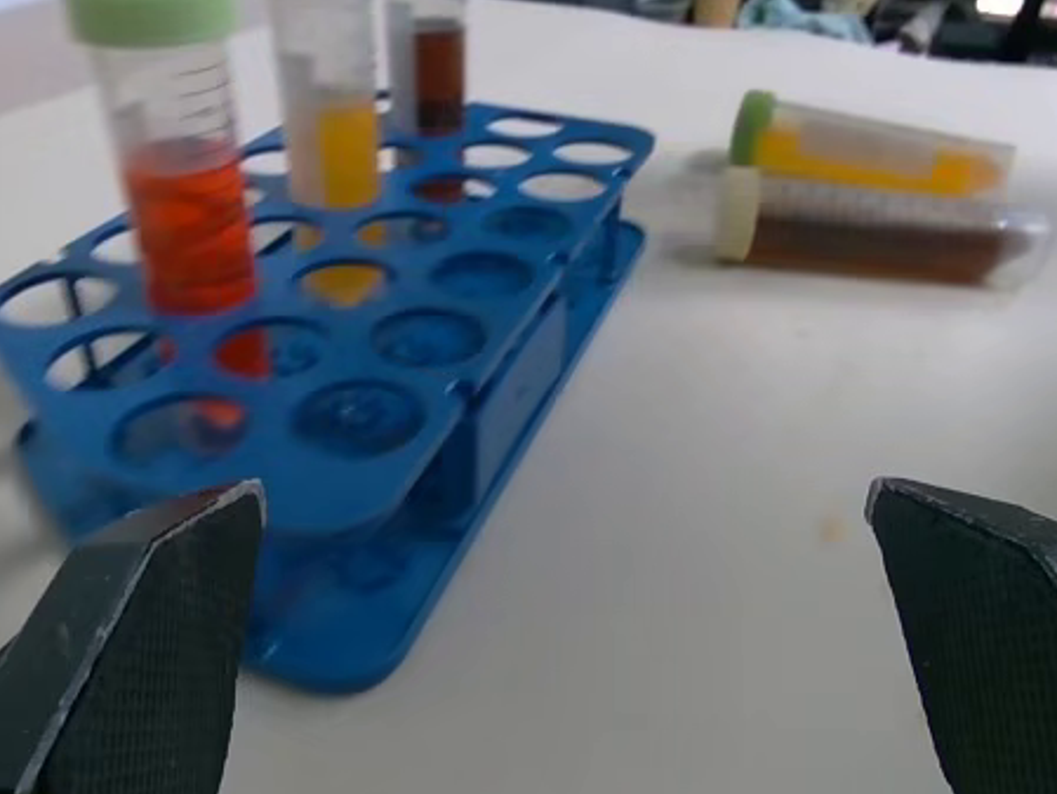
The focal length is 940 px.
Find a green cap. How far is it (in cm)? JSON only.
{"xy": [154, 3], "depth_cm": 18.4}
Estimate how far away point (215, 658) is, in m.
0.09
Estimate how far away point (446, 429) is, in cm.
19.2
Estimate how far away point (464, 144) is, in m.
0.33
